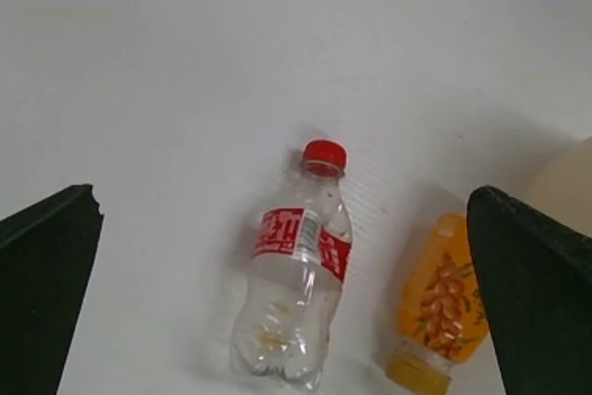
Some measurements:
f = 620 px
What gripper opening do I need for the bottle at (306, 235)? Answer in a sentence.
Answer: The real width of the bottle at (306, 235) is roughly 5.8 centimetres.
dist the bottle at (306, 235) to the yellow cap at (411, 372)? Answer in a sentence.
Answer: Measured in 3D, the distance from the bottle at (306, 235) to the yellow cap at (411, 372) is 11.2 centimetres.
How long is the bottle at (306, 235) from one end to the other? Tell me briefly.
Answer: At its longest, the bottle at (306, 235) measures roughly 15.3 centimetres.
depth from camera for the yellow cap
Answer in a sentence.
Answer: The camera is separated from the yellow cap by 38.6 centimetres.
